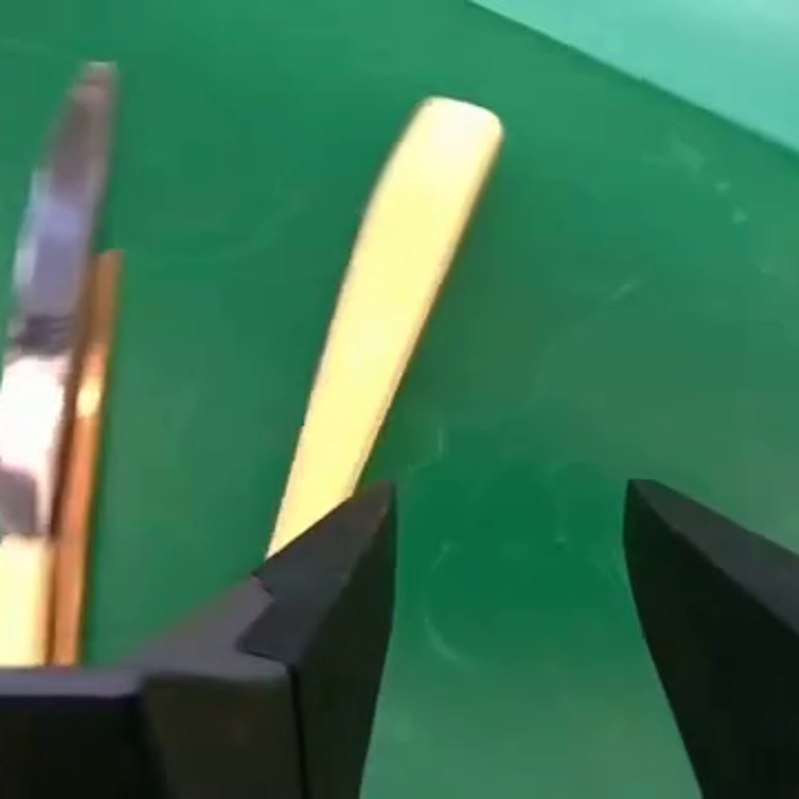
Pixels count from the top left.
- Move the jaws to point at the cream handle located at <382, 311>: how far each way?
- It needs 27 millimetres left and 20 millimetres up.
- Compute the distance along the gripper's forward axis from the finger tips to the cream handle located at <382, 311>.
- It's 49 millimetres.
